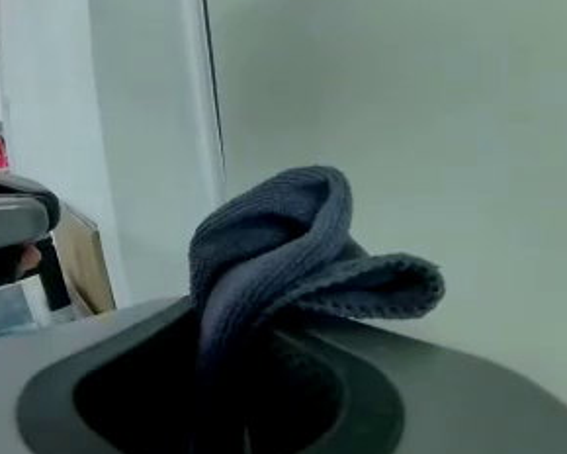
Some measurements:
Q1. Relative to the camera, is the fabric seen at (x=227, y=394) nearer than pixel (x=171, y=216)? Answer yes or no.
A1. yes

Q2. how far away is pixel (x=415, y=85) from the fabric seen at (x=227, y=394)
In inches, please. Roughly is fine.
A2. 13

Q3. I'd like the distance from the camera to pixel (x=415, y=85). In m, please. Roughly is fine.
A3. 0.30

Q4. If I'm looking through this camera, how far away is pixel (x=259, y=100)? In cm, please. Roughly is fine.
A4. 44

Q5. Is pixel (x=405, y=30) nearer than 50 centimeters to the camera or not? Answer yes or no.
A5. yes

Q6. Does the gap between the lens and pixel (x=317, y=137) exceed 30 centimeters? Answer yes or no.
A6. yes

